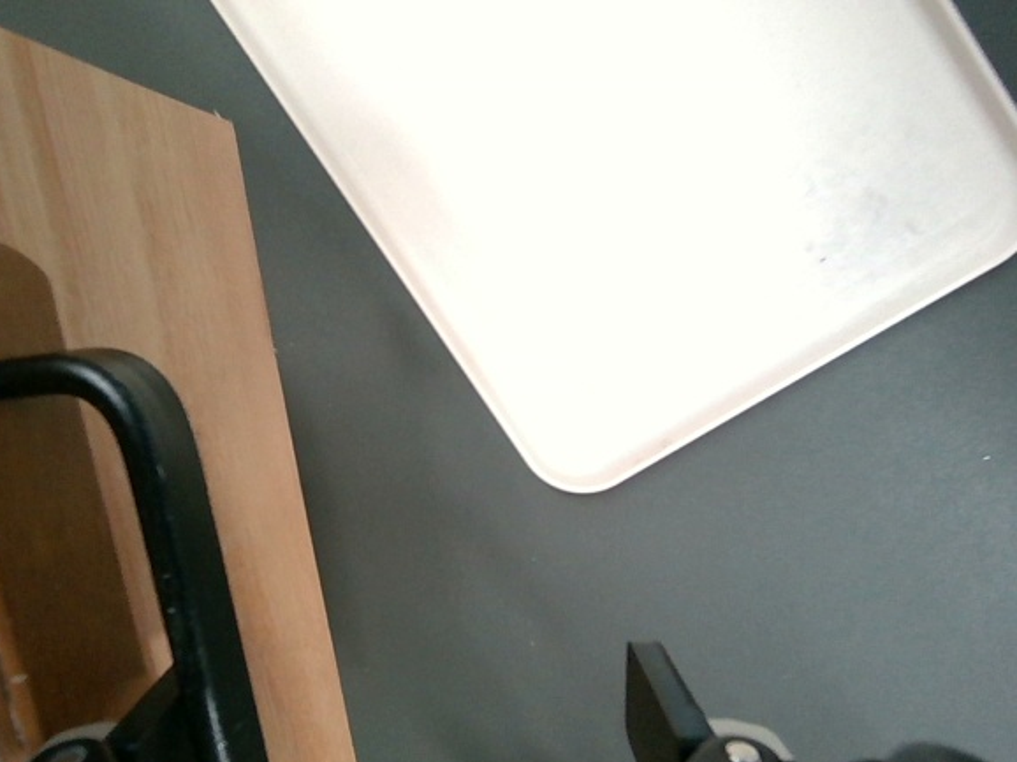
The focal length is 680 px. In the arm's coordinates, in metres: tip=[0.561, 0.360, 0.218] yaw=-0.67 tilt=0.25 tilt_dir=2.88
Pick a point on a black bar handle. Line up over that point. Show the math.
Black bar handle: pixel (182, 565)
Spot straight below the gripper: (540, 427)
Error right in the image ≈ -0.029 m
Error up in the image ≈ 0.038 m (measured parallel to the ground, though from here the point appears below the landing spot)
Image right, in the arm's axes = (cos(yaw), sin(yaw)) = (cos(-0.67), sin(-0.67)) = (0.784, -0.621)
Image up, in the arm's axes = (-sin(yaw), cos(yaw)) = (0.621, 0.784)
Move = error right × image right + error up × image up = -0.029 × (0.784, -0.621) + 0.038 × (0.621, 0.784) = (0.001, 0.048) m
Target = tip + move = (0.561, 0.360) + (0.001, 0.048) = (0.562, 0.408) m
Distance to move = √(0.001² + 0.048²) = 0.048 m
Lined up before moving (within 0.02 m)? 0.048 ≥ 0.02, so no
